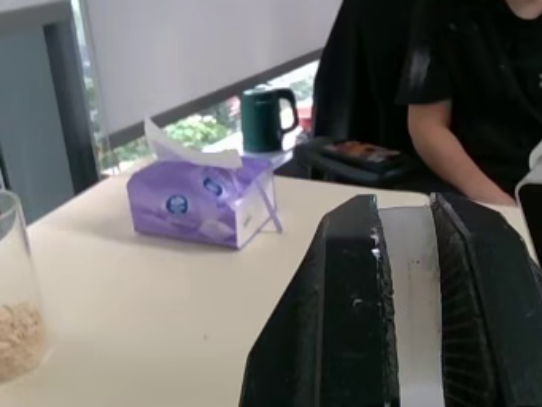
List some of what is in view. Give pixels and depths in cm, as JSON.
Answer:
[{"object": "black shirt", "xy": [517, 62], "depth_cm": 101.7}]

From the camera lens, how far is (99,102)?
1.04m

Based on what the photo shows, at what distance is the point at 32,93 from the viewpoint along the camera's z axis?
40.40 inches

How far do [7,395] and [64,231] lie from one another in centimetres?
22.1

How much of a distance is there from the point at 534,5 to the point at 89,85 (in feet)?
2.41

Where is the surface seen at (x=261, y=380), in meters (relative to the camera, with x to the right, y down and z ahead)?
(-0.001, 0.018, 0.066)

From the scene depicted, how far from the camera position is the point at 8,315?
45.6 centimetres

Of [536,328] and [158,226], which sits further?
[158,226]

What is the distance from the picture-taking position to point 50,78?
3.300ft

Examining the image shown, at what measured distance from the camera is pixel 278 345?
69 mm

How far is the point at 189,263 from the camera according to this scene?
58.5 centimetres

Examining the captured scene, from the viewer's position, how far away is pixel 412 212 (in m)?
0.10

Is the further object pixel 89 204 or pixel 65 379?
pixel 89 204

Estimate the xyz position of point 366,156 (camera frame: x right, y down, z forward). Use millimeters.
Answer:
(158, -78, 1043)

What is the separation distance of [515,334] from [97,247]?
23.11 inches

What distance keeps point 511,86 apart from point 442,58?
13.0 centimetres

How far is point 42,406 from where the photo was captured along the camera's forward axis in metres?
0.44
